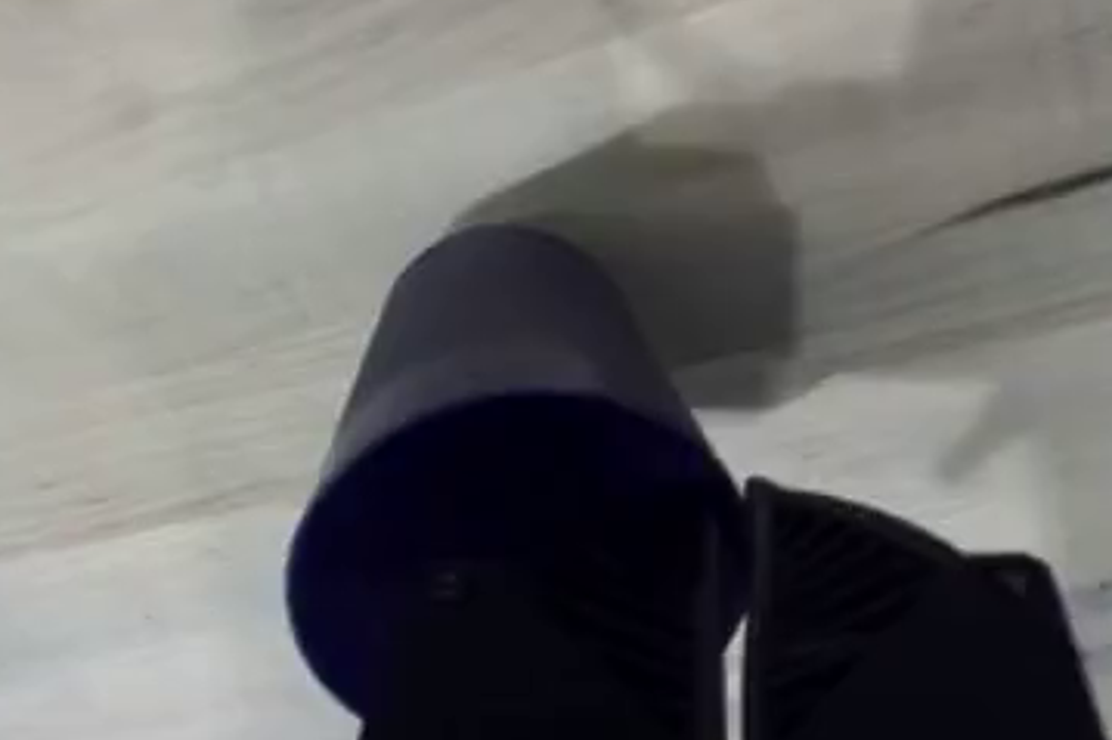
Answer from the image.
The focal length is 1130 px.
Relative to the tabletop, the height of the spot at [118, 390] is 0.0 cm.
